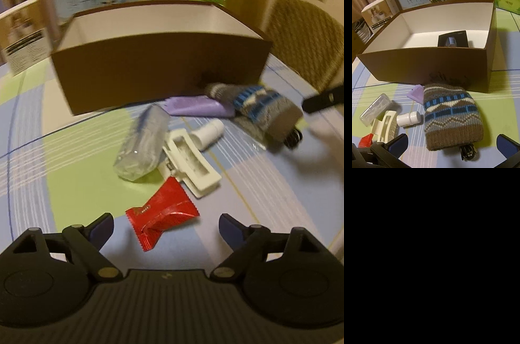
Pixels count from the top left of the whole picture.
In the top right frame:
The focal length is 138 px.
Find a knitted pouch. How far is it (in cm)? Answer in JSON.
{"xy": [452, 116], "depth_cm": 20.9}
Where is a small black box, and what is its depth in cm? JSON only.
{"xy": [453, 38], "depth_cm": 33.2}
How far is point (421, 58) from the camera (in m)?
0.242
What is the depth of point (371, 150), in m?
0.078
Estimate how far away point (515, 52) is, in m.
0.325
